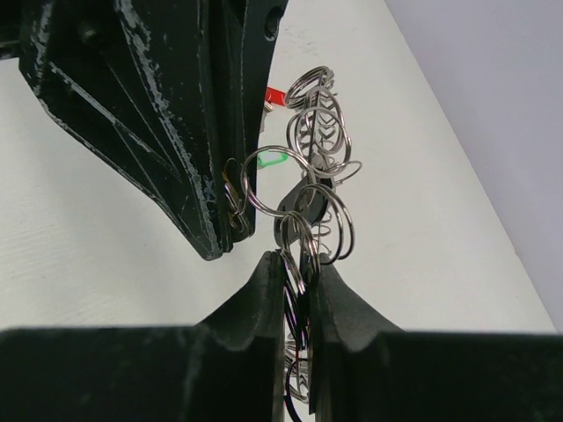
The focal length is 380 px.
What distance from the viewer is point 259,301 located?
0.093 meters

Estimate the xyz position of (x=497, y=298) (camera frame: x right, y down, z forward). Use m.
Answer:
(0.331, 0.134, 0.561)

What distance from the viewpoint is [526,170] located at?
1.877ft

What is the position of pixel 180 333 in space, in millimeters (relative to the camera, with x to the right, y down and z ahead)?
(-9, 11, 34)

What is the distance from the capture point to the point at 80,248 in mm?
357

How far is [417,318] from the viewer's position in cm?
48.5

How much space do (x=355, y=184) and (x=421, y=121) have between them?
0.204 meters

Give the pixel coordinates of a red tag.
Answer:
(277, 95)

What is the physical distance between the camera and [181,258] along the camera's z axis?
0.391 m

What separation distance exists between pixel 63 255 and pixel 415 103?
55.7 centimetres

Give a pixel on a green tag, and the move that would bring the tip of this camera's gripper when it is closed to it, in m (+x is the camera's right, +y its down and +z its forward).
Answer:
(270,160), offset (-0.019, -0.082, 0.323)

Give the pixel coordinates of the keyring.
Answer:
[315, 207]

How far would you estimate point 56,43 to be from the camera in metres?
0.111

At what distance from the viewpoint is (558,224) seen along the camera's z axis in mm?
555

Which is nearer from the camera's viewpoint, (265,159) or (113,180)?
(113,180)

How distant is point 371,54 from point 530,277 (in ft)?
1.506

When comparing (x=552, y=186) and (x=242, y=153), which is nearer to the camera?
(x=242, y=153)

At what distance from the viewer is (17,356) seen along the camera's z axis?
0.107ft

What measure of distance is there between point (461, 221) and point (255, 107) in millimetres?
547

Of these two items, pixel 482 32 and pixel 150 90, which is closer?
pixel 150 90
